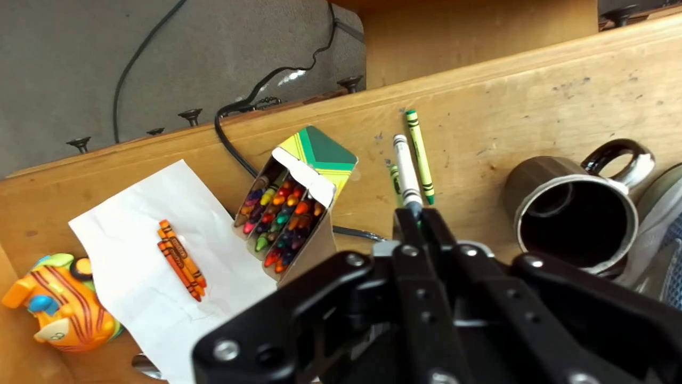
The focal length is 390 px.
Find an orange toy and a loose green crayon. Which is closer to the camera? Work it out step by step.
Orange toy: at (75, 304), depth: about 44.1 cm
Loose green crayon: at (421, 155), depth: about 34.7 cm
Depths: 34.7 < 44.1
Closer: loose green crayon
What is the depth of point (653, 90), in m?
0.30
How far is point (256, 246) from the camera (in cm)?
29.2
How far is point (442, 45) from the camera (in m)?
0.65
